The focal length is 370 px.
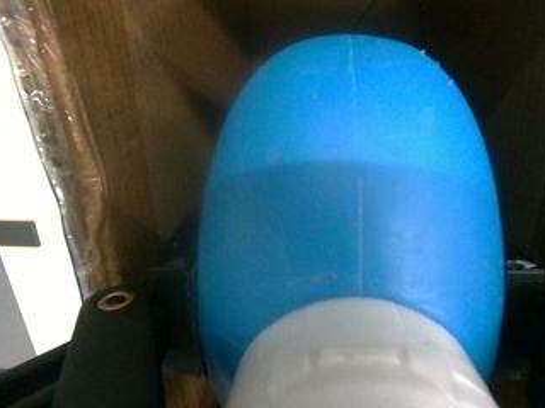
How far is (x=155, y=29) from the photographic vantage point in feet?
0.29

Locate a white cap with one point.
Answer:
(363, 371)

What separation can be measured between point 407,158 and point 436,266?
0.02 metres

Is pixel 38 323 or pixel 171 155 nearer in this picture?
pixel 171 155

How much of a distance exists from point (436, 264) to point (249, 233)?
36mm

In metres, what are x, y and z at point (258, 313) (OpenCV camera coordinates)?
(-0.003, 0.021, 0.070)

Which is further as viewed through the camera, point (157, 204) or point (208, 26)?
point (208, 26)

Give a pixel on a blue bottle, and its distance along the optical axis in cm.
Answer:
(349, 186), 6.8 cm

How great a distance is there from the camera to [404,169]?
6.9 cm

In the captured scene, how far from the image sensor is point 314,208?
0.07m

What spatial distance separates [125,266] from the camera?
6.7cm

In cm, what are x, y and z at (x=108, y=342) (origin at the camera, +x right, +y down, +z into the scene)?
(-2.7, 2.3, 6.2)

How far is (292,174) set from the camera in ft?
0.23

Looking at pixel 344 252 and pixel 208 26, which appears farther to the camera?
pixel 208 26

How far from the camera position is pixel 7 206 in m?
0.27

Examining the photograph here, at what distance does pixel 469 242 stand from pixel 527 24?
0.06 metres

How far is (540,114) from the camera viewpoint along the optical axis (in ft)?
0.27

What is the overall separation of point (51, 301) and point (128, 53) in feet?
0.94

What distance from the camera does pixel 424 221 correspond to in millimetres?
68
